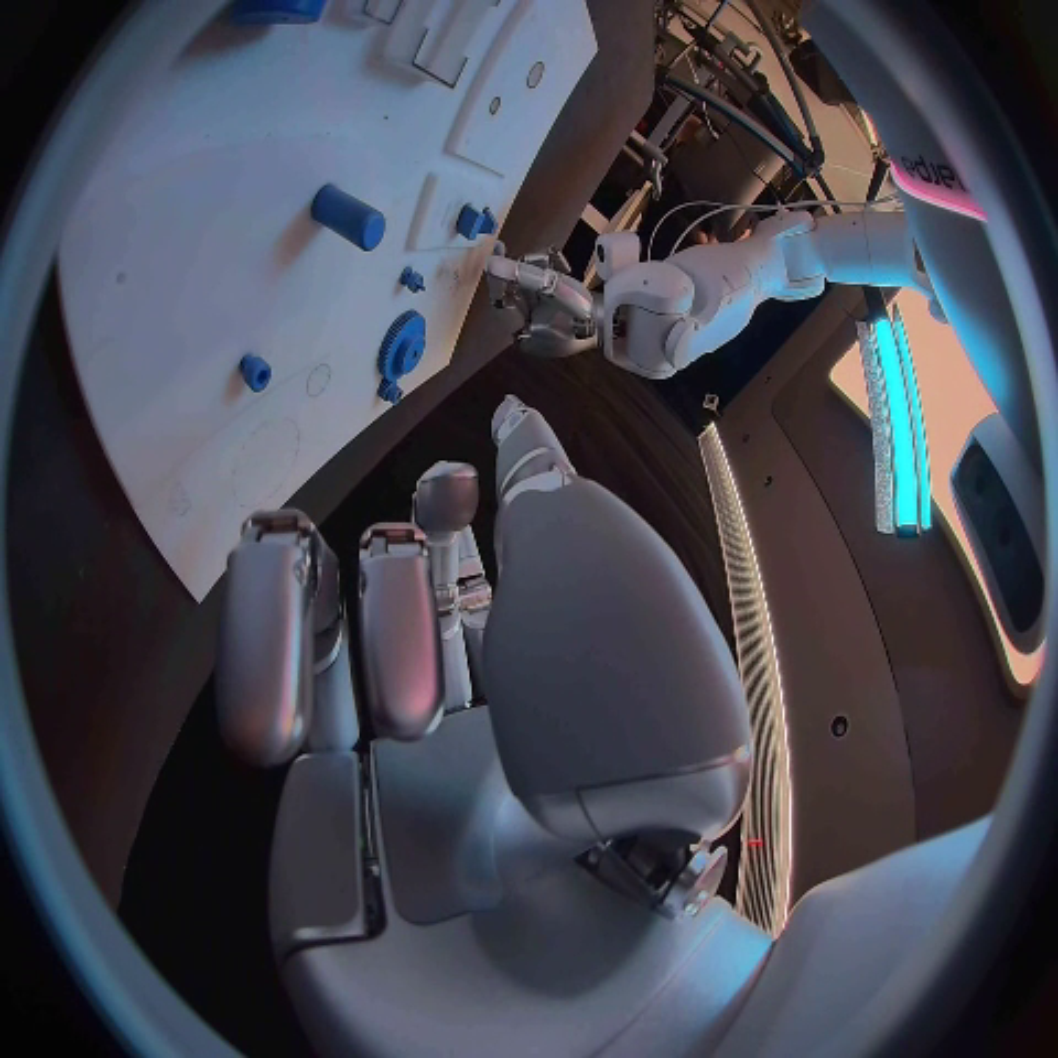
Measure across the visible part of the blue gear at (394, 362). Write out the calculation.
Actual span ≈ 7.7 cm
Opposite edges: (379, 393), (419, 313)
Apparent span = √((419 − 379)² + (393 − 313)²) = 89 px
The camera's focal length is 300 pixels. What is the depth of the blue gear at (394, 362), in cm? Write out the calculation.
Depth = focal length × actual span / apparent span = 300 × 7.7 / 89 = 26.0 cm
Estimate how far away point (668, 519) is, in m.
1.63
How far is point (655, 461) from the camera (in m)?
1.83
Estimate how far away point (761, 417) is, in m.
2.25
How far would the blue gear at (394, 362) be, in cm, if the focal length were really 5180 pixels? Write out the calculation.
Depth = focal length × actual span / apparent span = 5180 × 7.7 / 89 = 448.2 cm
